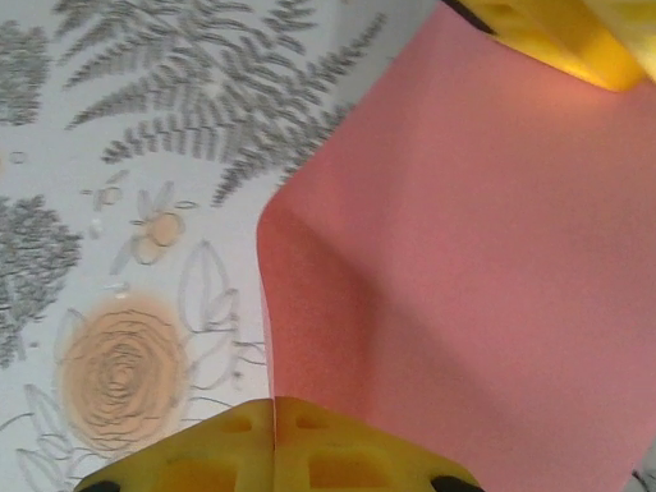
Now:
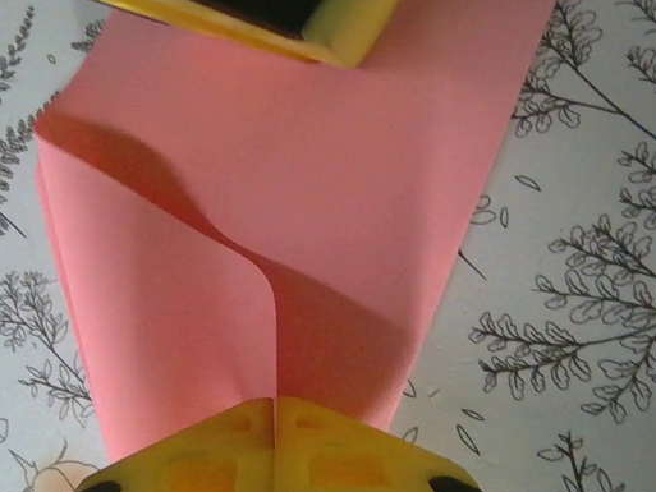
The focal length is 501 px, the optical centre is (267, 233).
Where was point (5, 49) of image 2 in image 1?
[349, 41]
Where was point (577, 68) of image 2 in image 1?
out of view
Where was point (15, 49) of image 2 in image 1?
[359, 44]
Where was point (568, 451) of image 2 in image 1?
out of view
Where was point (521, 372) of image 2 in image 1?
out of view
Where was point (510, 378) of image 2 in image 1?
out of view
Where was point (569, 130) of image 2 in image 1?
out of view
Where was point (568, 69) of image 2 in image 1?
out of view
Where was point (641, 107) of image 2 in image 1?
out of view
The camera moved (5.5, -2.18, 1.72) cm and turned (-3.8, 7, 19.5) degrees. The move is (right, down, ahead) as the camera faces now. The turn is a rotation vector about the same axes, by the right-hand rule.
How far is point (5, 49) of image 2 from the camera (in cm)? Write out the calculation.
Same point in image 1: (349, 41)
Lens distortion: small
Without the rotation = (349, 41) rotated by (3.8, -7, -19.5) degrees = (214, -3)
Parallax in x = 214 - 5 = 209 px
Pixels from centre = 214 - 267 = -53 px
Depth = (focal length * move right - pixels from centre * move ahead) / parallax = (501 * 5.5 - (-53) * 1.72) / 209 = (2755.5 - (-91.16)) / 209 = 2846.66 / 209 = 13.6 cm
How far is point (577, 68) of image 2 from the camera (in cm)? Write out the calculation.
Same point in image 1: out of view, so can't triangulate
Depth by eye ≈ 9.6 cm
